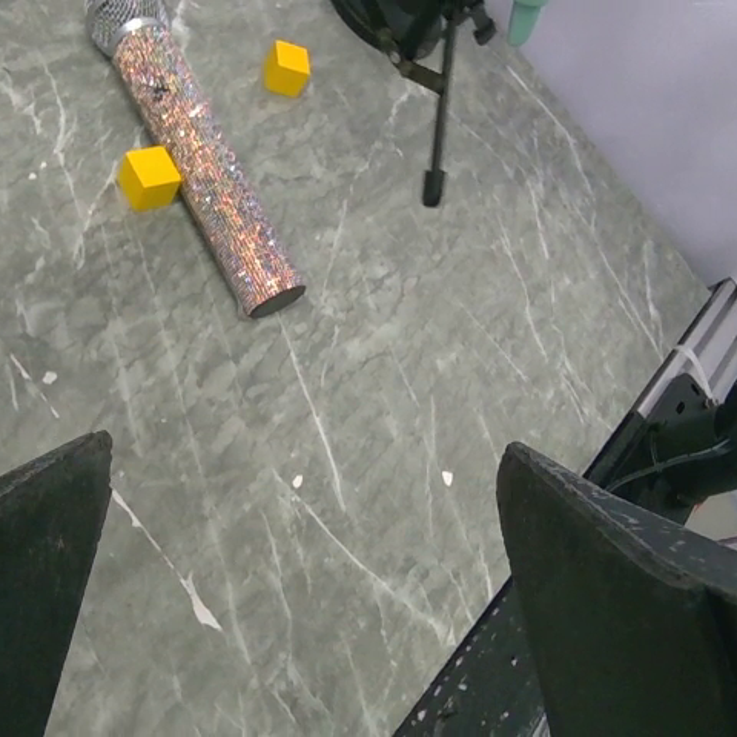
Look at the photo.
I need to line up with the yellow cube seen at (148,177). How far sideways? Reply in plain English.
=> About 10.0 centimeters left, I think.
I need to line up with the glittery microphone seen at (247,237). How far sideways? Reply in plain English.
=> About 4.3 centimeters left, I think.
Determine if the end effector, advanced 10 centimeters along its pointing direction, would still be short of the glittery microphone seen at (247,237). Return a boolean.
=> true
